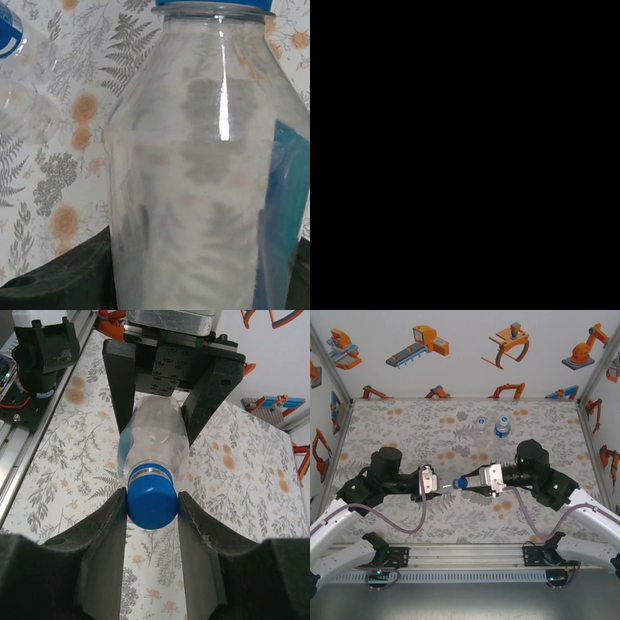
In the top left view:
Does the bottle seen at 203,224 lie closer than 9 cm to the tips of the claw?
Yep.
